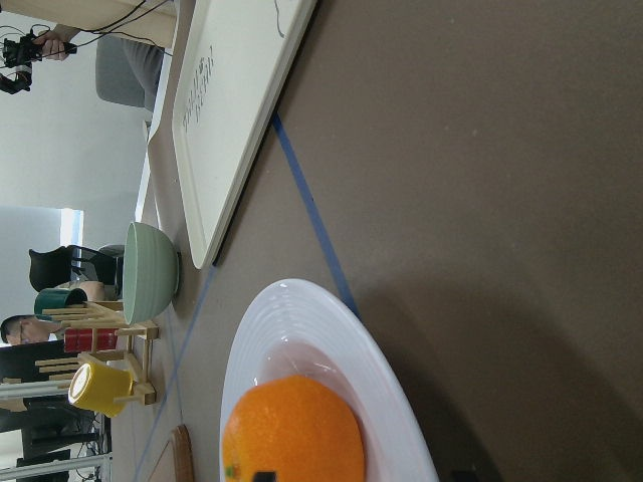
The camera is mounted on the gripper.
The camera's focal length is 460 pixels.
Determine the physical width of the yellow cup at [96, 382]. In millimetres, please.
around 84 millimetres

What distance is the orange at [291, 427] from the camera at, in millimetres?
around 195 millimetres

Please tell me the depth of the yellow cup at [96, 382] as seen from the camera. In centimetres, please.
around 71.0 centimetres

